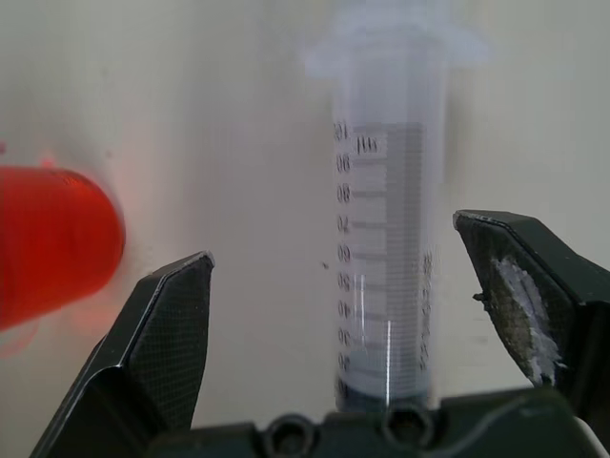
**what is distance of pixel (200, 272) to the camera
Use a full sentence.**
From the lens, pixel (200, 272) is about 95 millimetres away.

**How far is the syringe near (392, 249) from me, looking through this camera? Use a full sentence.**
The distance from the camera to the syringe near (392, 249) comes out to 93 millimetres.

**Which is closer: pixel (109, 350), pixel (75, 169)? Use a full sentence.**
The nearer to the camera, of pixel (109, 350) and pixel (75, 169), is pixel (109, 350).

**From the viewpoint of this shot, is pixel (103, 193) under 70 millimetres away? Write 1 for yes and 0 for no.**
0

